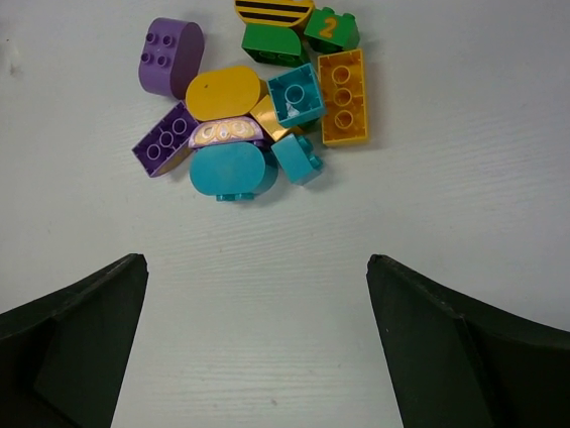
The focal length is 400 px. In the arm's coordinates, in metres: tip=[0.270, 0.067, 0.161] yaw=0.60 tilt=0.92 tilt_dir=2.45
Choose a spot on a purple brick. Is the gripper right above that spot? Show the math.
Purple brick: pixel (174, 42)
Going straight down, the gripper lands at: (332, 236)
Offset right in the picture ≈ -0.115 m
Offset up in the picture ≈ 0.151 m
Picture right, in the arm's axes = (cos(yaw), sin(yaw)) = (cos(0.60), sin(0.60)) = (0.825, 0.565)
Picture up, in the arm's axes = (-sin(yaw), cos(yaw)) = (-0.565, 0.825)
Move = offset right × picture right + offset up × picture up = -0.115 × (0.825, 0.565) + 0.151 × (-0.565, 0.825) = (-0.180, 0.060) m
Target = tip + move = (0.270, 0.067) + (-0.180, 0.060) = (0.090, 0.127) m
Distance to move = √((-0.180)² + 0.060²) = 0.190 m
Lined up (within 0.02 m)? 0.190 ≥ 0.02, so no
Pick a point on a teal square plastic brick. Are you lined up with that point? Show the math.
Teal square plastic brick: pixel (295, 90)
Going straight down, the gripper lands at: (332, 236)
Offset right in the picture ≈ -0.015 m
Offset up in the picture ≈ 0.099 m
Picture right, in the arm's axes = (cos(yaw), sin(yaw)) = (cos(0.60), sin(0.60)) = (0.825, 0.565)
Picture up, in the arm's axes = (-sin(yaw), cos(yaw)) = (-0.565, 0.825)
Move = offset right × picture right + offset up × picture up = -0.015 × (0.825, 0.565) + 0.099 × (-0.565, 0.825) = (-0.068, 0.073) m
Target = tip + move = (0.270, 0.067) + (-0.068, 0.073) = (0.202, 0.140) m
Distance to move = √((-0.068)² + 0.073²) = 0.100 m
Lined up (within 0.02 m)? 0.100 ≥ 0.02, so no
